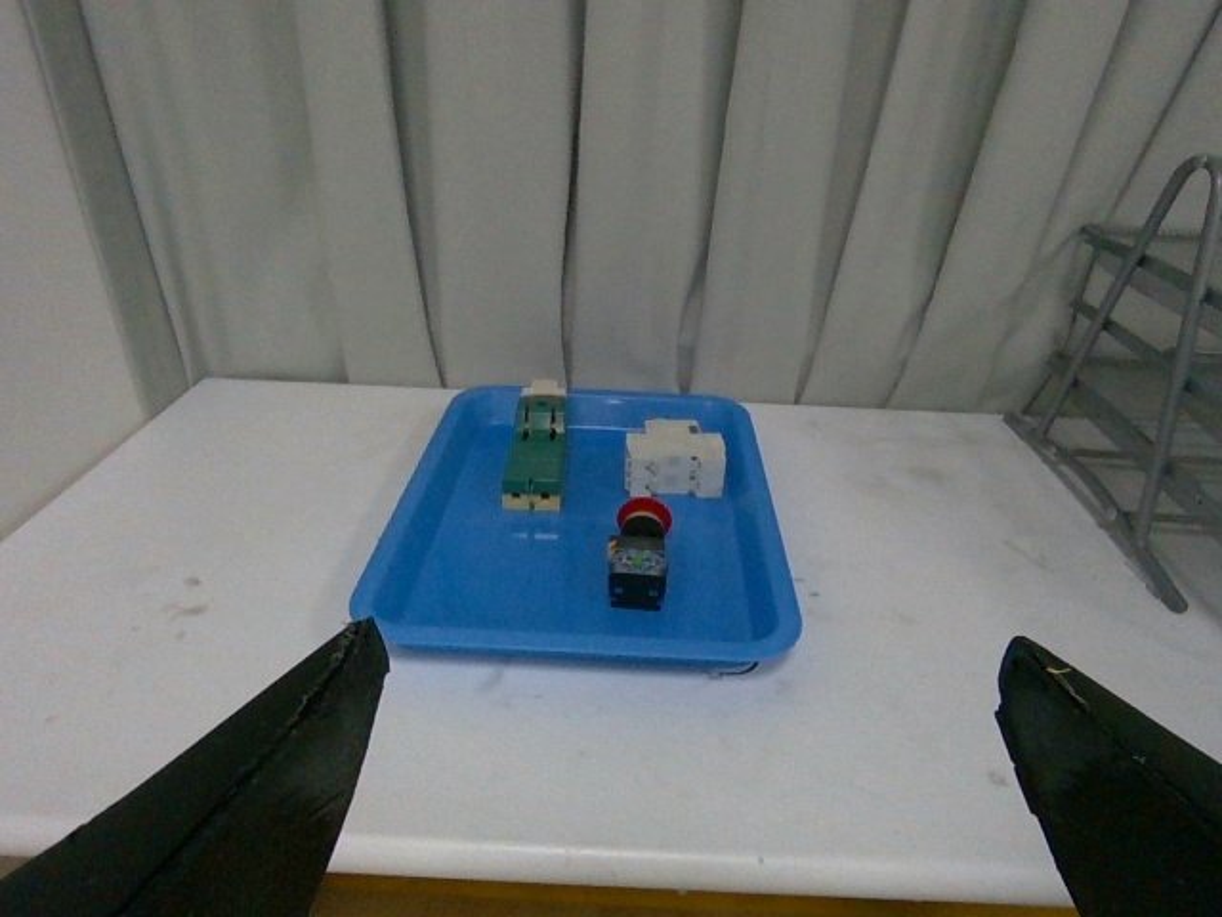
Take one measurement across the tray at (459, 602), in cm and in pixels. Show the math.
Actual size ≈ 26.2 cm
Edges: (396, 511), (781, 537)
Size in pixels = sqrt((781 - 396)^2 + (537 - 511)^2) = 386 px
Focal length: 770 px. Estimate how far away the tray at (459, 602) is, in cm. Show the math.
Distance from the camera = focal length * actual size / size in pixels = 770 * 26.2 / 386 = 52.3 cm
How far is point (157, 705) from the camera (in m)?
0.41
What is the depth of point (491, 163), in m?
0.61
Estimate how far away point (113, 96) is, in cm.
59.5
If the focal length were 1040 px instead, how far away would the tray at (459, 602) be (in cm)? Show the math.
Distance from the camera = focal length * actual size / size in pixels = 1040 * 26.2 / 386 = 70.6 cm
